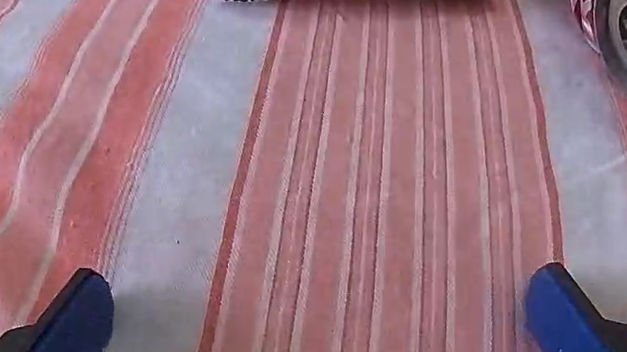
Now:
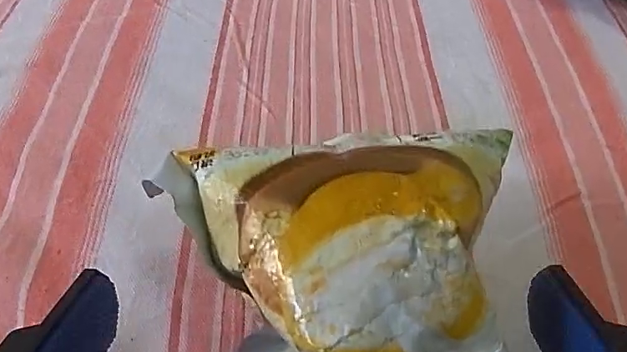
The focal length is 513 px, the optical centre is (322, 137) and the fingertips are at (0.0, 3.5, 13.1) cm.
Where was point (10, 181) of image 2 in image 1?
[62, 79]
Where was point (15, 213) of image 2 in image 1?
[65, 111]
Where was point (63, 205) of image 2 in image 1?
[117, 103]
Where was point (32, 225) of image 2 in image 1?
[81, 122]
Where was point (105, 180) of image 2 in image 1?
[165, 79]
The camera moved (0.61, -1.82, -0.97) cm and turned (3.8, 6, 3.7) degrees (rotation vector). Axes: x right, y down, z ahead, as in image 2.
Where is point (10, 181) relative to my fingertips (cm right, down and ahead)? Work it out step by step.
Match in image 1: (62, 79)
Lens distortion: too large to triangulate
Estimated depth ~ 15.1 cm
Right of the camera ~ -10.7 cm
Down from the camera ~ 1.5 cm
Offset = (right, down, depth) - fingertips = (-10.7, 1.5, 15.1) - (0.0, 3.5, 13.1) = (-10.7, -2.0, 2.0) cm
Is that point where the fingertips would close? no
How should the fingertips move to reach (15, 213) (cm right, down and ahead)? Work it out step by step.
Match in image 1: (65, 111)
Lens distortion: too large to triangulate
Estimated depth ~ 14.3 cm
Right of the camera ~ -9.9 cm
Down from the camera ~ 2.5 cm
Offset = (right, down, depth) - fingertips = (-9.9, 2.5, 14.3) - (0.0, 3.5, 13.1) = (-9.9, -1.0, 1.2) cm
Is that point where the fingertips would close? no
